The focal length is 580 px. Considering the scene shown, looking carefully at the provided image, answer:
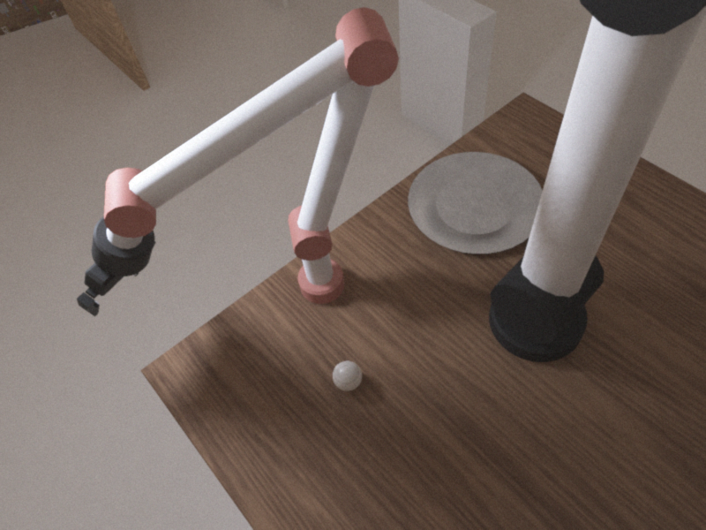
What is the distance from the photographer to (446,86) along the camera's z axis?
2.192 metres

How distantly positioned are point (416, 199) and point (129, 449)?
1.287 meters

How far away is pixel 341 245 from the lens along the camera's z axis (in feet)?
3.309

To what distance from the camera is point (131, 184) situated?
26.03 inches

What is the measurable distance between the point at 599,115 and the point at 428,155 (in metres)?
1.899

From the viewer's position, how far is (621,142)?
0.532m

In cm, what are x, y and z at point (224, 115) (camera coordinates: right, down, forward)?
(-58.7, -68.4, 265.2)

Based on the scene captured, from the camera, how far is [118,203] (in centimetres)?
64.5

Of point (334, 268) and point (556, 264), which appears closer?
point (556, 264)

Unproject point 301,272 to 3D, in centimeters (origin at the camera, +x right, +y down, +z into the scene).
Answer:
(-8.4, 1.2, 93.9)

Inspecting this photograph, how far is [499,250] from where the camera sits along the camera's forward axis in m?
0.953

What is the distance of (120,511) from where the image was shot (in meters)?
1.674

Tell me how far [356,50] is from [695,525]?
690 millimetres

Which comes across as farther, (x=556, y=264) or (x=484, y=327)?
(x=484, y=327)

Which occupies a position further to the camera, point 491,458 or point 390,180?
point 390,180

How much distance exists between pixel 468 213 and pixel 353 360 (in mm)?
340

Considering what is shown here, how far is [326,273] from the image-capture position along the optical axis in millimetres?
903
